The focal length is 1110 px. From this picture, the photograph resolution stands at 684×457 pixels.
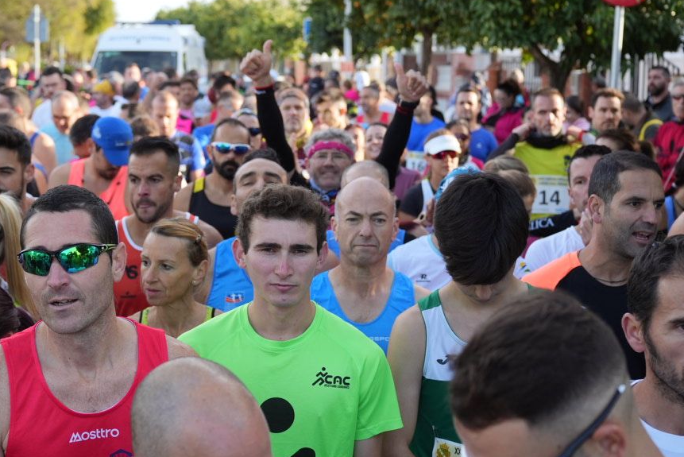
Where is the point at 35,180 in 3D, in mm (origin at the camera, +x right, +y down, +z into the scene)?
(-2241, -350, 7940)

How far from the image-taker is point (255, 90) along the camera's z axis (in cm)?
699

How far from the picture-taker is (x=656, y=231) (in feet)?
15.4

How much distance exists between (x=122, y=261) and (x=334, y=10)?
1055 inches

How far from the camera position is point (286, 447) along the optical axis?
11.6 ft

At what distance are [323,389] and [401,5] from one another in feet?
44.1

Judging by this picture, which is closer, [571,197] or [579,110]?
[571,197]

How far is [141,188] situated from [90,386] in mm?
2714

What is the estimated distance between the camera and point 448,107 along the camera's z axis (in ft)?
97.8

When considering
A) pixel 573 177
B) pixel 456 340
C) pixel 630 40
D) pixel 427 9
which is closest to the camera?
pixel 456 340

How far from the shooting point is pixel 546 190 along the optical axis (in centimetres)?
810

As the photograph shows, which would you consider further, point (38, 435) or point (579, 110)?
point (579, 110)

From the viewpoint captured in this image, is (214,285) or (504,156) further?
(504,156)

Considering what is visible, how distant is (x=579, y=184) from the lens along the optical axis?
21.2 ft

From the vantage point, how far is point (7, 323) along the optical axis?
4.12 meters

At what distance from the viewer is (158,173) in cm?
592

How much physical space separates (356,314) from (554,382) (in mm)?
2566

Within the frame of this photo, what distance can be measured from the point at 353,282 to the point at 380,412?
3.91 feet

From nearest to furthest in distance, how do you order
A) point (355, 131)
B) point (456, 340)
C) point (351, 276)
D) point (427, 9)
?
point (456, 340)
point (351, 276)
point (355, 131)
point (427, 9)

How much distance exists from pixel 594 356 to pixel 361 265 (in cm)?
254

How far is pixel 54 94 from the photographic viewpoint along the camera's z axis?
42.2 ft

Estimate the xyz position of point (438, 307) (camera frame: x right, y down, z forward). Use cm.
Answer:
(34, 28, 400)

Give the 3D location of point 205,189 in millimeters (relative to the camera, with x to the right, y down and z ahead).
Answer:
(-892, -254, 7175)
